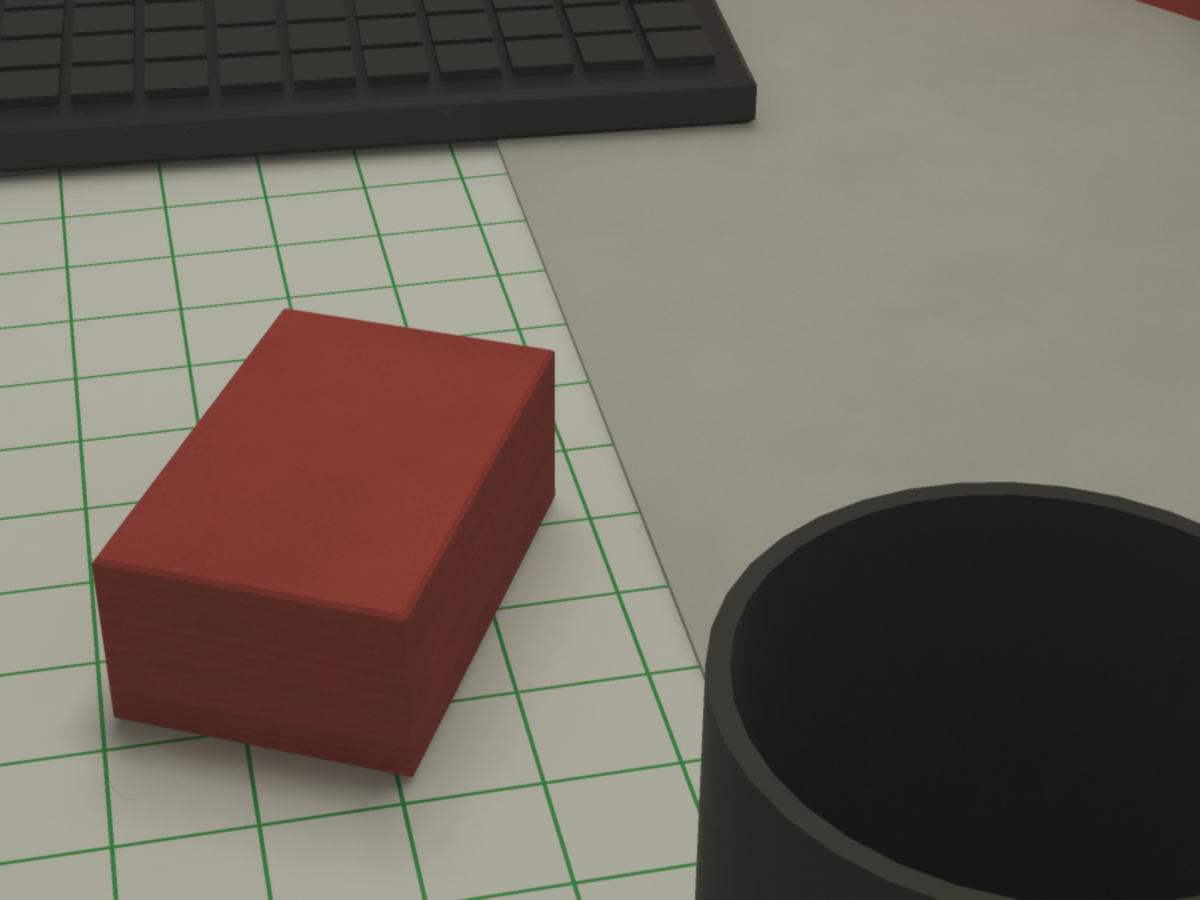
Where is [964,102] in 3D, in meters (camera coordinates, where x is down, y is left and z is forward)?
(-0.094, -0.099, 0.635)

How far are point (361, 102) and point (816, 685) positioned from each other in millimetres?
314

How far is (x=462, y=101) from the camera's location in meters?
0.604

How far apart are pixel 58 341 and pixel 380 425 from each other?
126 mm

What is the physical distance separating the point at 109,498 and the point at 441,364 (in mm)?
79

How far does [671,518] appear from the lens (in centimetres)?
47.6

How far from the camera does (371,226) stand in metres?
0.579

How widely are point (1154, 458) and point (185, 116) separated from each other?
0.259 m

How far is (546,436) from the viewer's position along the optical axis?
469 millimetres

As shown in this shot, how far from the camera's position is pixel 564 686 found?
0.436 metres

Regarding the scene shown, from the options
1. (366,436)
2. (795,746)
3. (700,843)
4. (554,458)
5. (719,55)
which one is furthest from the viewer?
(719,55)

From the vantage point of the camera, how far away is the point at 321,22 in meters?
0.636

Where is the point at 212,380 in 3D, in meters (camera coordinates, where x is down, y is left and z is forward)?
(-0.015, 0.086, 0.521)

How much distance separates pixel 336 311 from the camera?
545mm

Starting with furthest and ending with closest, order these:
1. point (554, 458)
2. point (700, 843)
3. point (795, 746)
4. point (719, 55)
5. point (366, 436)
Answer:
point (719, 55), point (554, 458), point (366, 436), point (795, 746), point (700, 843)

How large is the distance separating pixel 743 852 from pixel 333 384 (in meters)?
0.196

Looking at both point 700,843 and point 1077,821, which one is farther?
point 1077,821

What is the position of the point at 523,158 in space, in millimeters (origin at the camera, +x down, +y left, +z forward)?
(-76, 20, 605)

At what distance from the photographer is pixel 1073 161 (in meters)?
0.607

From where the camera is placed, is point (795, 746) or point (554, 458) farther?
point (554, 458)

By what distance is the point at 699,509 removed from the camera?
0.479m

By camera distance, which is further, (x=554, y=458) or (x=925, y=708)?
(x=554, y=458)

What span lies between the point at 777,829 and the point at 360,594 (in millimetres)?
144
